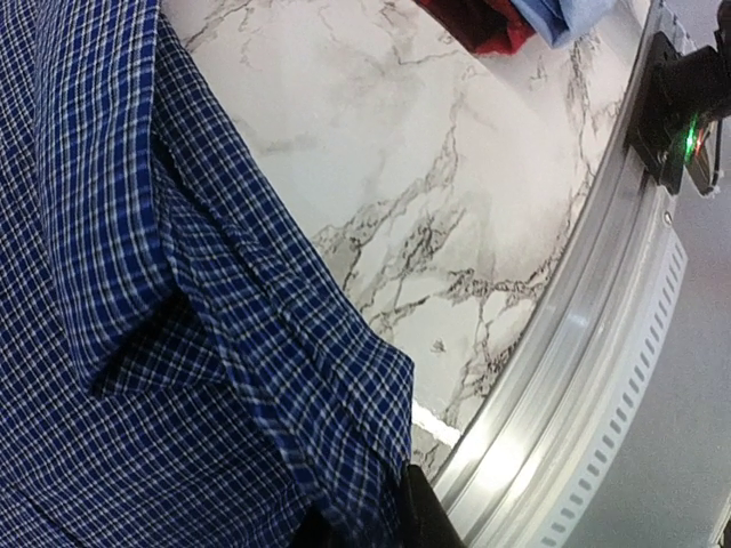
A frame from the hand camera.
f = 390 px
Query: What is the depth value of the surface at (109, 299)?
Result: ~0.082 m
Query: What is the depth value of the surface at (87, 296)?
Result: ~0.084 m
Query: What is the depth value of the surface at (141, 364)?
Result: ~0.109 m
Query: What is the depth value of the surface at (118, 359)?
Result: ~0.105 m
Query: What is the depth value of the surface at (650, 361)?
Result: ~0.220 m
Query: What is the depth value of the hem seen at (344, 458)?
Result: ~0.087 m
